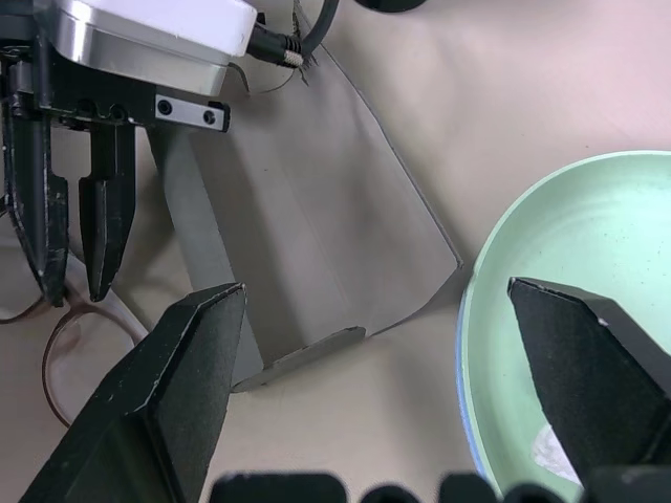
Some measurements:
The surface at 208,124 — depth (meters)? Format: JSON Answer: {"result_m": 0.128}
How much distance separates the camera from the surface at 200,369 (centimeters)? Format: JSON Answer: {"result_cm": 7.1}
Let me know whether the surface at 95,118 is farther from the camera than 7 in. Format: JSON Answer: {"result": false}
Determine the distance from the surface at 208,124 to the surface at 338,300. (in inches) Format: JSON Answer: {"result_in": 2.9}
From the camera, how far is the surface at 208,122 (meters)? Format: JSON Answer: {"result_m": 0.128}
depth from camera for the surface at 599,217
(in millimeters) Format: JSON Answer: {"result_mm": 164}
